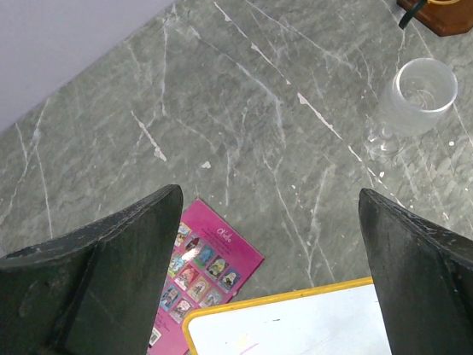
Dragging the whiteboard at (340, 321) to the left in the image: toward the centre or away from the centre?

Toward the centre

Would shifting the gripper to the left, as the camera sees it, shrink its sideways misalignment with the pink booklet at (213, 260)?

Yes

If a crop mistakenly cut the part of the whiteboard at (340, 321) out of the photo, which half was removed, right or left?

Right

